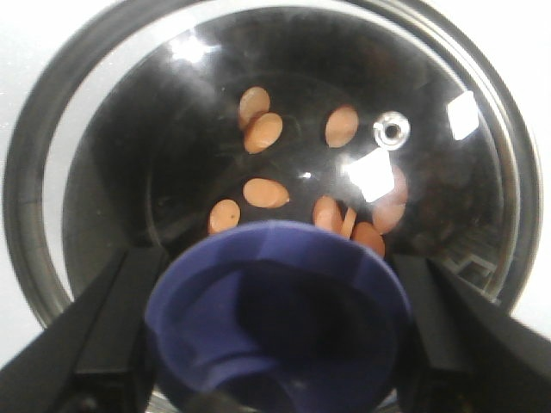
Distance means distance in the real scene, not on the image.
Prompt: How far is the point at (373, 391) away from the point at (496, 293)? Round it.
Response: 18 cm

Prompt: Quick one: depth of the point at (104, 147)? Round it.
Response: 23 cm

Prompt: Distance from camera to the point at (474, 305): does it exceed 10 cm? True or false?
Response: false

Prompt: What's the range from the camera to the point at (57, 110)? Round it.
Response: 22 cm

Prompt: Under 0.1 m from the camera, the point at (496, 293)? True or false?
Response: false

